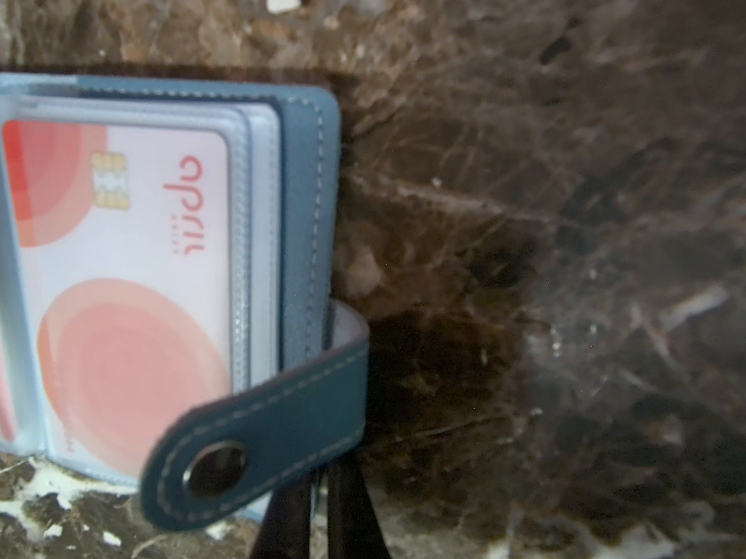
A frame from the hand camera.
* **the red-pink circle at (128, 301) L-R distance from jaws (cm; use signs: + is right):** -4.1
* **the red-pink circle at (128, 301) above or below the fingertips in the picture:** above
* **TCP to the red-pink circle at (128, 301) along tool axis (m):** 0.011
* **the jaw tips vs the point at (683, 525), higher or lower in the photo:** higher
